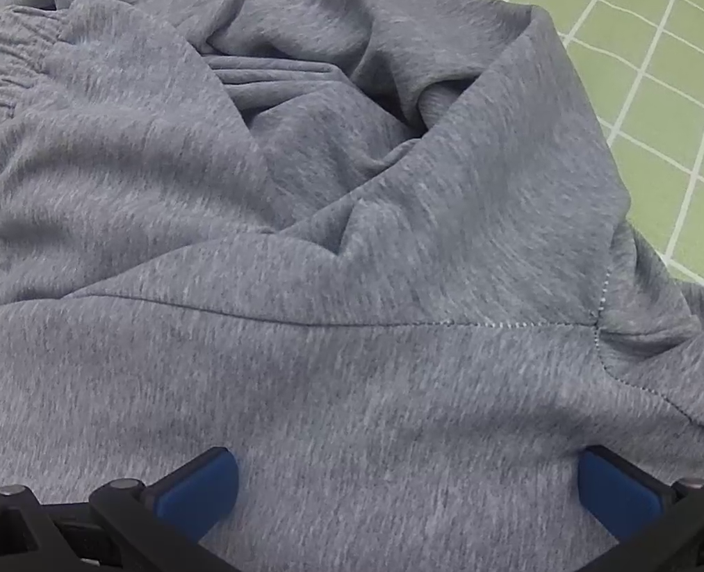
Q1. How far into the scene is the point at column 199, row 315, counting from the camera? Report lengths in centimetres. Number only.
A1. 12.6

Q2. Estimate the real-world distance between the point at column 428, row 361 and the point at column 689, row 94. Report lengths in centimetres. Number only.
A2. 18.5

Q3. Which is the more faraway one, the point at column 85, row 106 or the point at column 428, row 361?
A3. point at column 85, row 106

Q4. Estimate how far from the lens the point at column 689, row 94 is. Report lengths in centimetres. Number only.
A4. 19.1

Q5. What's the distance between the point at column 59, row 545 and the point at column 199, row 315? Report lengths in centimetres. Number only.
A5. 6.9

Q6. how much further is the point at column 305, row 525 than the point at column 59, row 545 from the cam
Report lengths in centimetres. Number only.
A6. 5.7

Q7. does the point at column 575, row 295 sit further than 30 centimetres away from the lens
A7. no

